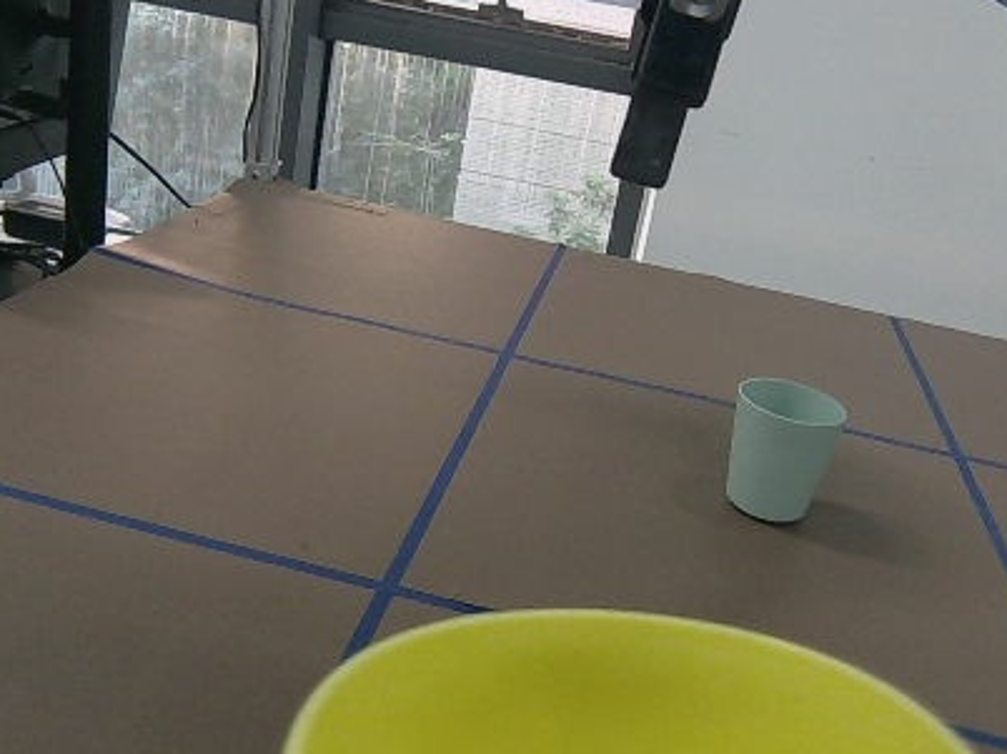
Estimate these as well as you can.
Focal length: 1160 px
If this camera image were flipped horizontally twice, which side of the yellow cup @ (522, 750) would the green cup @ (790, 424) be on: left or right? right
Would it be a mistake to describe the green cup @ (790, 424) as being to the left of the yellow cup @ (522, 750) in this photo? yes
